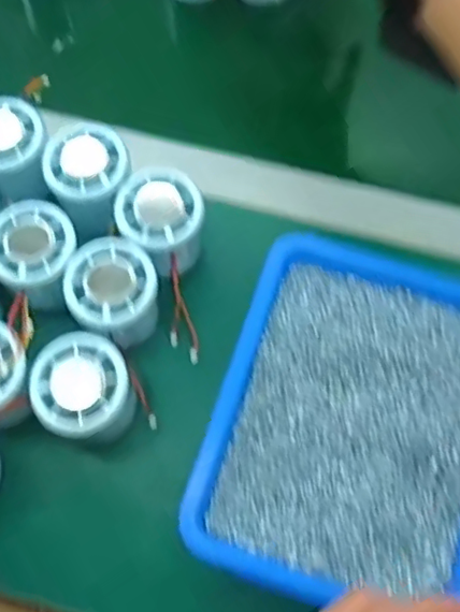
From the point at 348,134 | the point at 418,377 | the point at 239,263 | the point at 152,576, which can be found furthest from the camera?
the point at 348,134

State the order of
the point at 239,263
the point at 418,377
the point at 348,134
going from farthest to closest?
the point at 348,134 → the point at 239,263 → the point at 418,377

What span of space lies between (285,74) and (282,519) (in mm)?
444

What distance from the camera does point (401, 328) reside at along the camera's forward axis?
430 mm

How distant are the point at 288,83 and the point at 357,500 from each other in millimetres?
429

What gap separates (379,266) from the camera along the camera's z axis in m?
0.441

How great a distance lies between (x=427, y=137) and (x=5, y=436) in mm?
463

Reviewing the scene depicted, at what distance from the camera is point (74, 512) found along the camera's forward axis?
37.3 cm

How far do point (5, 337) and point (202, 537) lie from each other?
6.59 inches

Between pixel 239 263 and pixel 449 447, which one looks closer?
pixel 449 447

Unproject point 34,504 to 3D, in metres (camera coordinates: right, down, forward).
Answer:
(-0.117, 0.119, 0.379)

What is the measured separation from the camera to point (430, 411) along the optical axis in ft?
1.344

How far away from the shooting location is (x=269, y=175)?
20.73 inches

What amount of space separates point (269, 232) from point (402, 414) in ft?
0.531

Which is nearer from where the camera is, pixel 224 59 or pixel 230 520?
pixel 230 520

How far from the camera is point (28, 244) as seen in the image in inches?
16.00

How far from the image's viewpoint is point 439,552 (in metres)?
0.385

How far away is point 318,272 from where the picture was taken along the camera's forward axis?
44.5cm

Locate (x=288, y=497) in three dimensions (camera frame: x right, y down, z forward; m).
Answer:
(0.036, 0.117, 0.396)

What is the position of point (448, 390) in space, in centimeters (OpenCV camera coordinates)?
(13.8, 5.3, 41.4)

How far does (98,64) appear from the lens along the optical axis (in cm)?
67.3

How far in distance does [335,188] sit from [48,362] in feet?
0.894

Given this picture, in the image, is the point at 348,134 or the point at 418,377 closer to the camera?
the point at 418,377
